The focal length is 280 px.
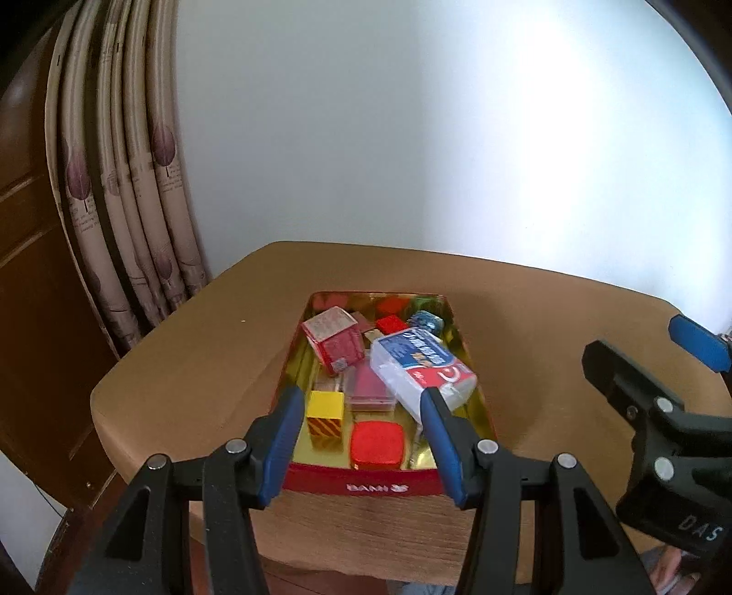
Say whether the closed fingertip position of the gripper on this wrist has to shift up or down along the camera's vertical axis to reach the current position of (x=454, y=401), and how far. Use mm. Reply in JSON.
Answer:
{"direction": "down", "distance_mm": 36}

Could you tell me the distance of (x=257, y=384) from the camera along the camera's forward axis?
28.1cm

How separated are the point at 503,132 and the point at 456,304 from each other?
0.361 meters

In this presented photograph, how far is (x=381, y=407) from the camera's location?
24.4 centimetres

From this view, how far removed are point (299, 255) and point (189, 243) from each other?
1.316ft

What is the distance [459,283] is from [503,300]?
84 mm

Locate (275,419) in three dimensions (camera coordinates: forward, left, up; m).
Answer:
(0.089, 0.031, -0.037)

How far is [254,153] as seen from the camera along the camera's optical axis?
0.596 m

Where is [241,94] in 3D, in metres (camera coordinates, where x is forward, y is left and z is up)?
(0.500, 0.311, 0.548)

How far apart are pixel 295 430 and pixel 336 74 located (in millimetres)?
643

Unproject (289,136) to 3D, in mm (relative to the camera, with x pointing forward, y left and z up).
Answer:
(549, 176, 411)

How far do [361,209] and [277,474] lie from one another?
1.997 ft

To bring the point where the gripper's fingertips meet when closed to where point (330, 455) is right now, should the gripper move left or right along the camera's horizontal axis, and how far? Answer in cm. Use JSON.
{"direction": "left", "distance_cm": 2.9}

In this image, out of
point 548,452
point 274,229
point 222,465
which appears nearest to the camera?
point 222,465

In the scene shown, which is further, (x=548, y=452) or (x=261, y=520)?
(x=548, y=452)

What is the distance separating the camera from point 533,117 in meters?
0.372

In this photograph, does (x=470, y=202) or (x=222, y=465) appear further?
(x=470, y=202)

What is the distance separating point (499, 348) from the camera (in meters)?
0.332

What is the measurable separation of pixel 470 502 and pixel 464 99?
0.597m

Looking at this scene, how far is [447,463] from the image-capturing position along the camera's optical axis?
7.8 centimetres

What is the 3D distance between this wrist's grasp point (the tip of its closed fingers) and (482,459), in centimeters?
7.0

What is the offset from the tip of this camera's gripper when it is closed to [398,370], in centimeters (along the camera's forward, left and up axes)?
(9.9, -2.8, -1.2)

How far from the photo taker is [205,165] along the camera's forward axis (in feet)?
2.138

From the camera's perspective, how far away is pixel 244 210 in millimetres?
702

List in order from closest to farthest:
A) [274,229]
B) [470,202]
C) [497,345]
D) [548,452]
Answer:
1. [548,452]
2. [497,345]
3. [470,202]
4. [274,229]

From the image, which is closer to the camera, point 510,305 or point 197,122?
point 510,305

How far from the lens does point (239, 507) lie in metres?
0.052
